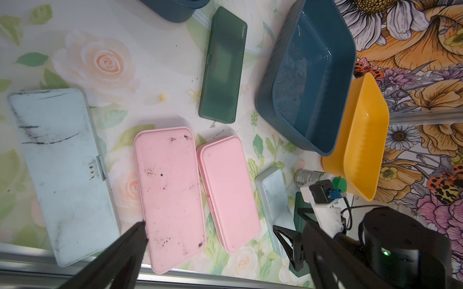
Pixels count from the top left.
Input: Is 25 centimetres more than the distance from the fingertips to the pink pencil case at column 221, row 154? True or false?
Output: true
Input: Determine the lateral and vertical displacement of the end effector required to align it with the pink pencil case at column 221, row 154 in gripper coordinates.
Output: left: 1.0 centimetres, down: 6.2 centimetres
